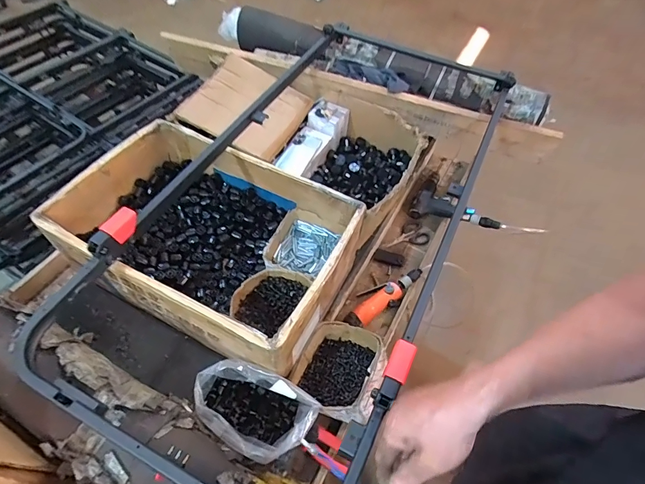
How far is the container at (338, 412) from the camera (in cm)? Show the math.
Edges: (354, 326), (322, 414)
Real span ≈ 17.0 cm
Span in the image = √((354 - 322)² + (414 - 326)²) = 94 px
Focal length ≈ 400 px
Depth = focal length · real span / span in the image = 400 · 17.0 / 94 = 72.3 cm
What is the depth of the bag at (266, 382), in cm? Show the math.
Edges: (196, 374), (300, 443)
Real span ≈ 20.3 cm
Span in the image = √((300 - 196)² + (443 - 374)²) = 125 px
Depth = focal length · real span / span in the image = 400 · 20.3 / 125 = 65.0 cm
